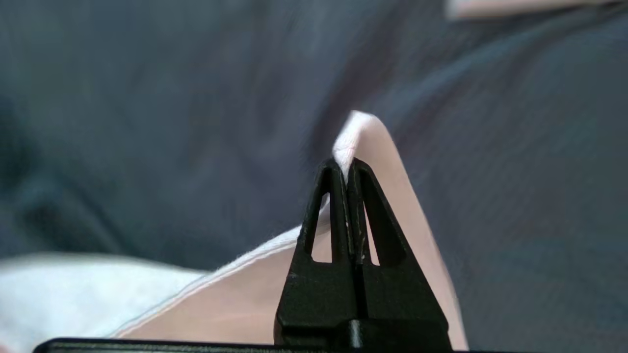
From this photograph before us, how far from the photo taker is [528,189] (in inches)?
8.13

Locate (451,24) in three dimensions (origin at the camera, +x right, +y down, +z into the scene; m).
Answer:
(0.087, -0.098, 0.200)

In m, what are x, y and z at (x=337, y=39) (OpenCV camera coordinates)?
(0.014, -0.086, 0.196)

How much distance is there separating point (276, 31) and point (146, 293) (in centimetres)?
17.3

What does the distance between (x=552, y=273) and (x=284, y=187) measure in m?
0.188

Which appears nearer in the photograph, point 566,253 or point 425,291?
point 425,291

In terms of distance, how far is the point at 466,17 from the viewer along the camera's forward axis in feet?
0.653

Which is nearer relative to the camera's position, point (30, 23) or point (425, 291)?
point (425, 291)

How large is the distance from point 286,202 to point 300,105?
0.062 meters

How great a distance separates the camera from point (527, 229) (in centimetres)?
20.8

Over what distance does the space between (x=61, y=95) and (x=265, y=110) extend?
12.1 cm

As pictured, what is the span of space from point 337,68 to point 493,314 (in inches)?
7.54

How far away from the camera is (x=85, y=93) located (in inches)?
7.35

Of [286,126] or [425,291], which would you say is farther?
[286,126]

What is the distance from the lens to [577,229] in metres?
0.208

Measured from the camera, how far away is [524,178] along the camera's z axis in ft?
0.676

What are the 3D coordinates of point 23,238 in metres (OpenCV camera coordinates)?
(-0.184, 0.038, 0.198)

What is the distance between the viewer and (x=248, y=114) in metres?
0.197

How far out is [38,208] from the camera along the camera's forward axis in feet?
0.643

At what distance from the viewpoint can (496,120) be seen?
8.02 inches

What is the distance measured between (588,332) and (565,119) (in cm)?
14.4
